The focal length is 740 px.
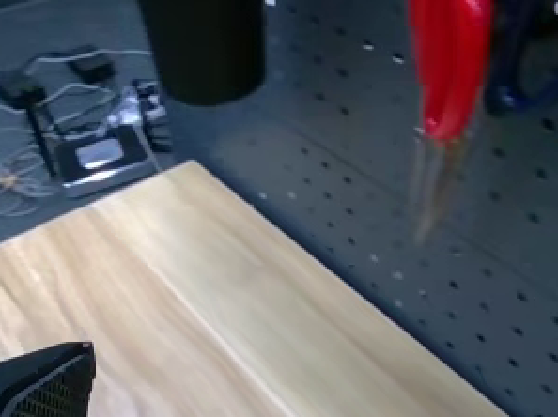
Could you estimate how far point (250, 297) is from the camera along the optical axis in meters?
0.524

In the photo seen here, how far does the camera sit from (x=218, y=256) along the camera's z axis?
0.570 meters

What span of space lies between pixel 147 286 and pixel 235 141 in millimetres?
143

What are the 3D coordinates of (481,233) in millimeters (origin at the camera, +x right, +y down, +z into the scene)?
(103, 13, 377)

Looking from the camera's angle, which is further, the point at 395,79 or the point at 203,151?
the point at 203,151

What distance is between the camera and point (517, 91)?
0.282m

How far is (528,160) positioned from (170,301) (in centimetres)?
29.0

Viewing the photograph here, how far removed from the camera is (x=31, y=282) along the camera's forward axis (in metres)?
0.571

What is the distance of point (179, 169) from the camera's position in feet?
2.256

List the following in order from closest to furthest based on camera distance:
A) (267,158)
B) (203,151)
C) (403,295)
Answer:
(403,295), (267,158), (203,151)

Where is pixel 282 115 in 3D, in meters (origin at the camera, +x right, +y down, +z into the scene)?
(0.003, -0.063, 0.520)

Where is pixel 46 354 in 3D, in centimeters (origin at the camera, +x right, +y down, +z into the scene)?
(-3.0, 1.9, 9.3)

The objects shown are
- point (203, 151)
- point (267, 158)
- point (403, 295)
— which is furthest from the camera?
point (203, 151)

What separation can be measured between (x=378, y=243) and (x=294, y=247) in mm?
109

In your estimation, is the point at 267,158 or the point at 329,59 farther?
the point at 267,158

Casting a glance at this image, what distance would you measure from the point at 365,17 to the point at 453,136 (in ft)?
0.488

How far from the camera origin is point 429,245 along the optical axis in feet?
1.387

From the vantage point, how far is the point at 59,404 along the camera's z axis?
88mm

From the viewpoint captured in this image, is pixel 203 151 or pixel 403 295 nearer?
pixel 403 295

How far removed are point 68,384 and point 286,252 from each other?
0.472m

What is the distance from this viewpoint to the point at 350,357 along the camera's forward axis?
0.463m

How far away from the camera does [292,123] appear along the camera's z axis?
1.677 ft
